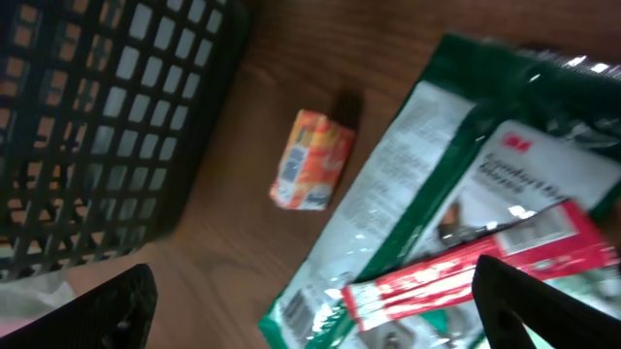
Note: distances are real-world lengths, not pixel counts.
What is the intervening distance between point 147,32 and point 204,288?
0.888 ft

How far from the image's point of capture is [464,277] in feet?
0.602

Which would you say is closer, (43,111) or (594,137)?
(594,137)

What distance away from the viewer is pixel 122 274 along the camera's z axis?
8.3cm

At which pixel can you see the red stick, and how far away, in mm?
(444, 275), 189 mm

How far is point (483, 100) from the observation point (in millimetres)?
199

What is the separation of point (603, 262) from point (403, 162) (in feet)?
0.388

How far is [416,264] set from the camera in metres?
0.200

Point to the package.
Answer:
(417, 165)

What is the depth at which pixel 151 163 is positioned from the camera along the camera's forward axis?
0.330 meters

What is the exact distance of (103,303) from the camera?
2.87 inches

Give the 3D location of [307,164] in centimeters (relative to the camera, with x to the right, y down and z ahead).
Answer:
(-0.1, -0.7, 23.3)

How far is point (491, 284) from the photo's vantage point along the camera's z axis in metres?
0.086

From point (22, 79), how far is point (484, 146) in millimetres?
314

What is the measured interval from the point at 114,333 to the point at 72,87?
237mm

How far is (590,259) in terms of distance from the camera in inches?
5.99

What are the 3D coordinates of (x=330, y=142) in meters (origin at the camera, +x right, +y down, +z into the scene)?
(0.017, -0.023, 0.241)

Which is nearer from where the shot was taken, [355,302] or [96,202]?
[355,302]

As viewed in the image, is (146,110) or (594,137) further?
(146,110)
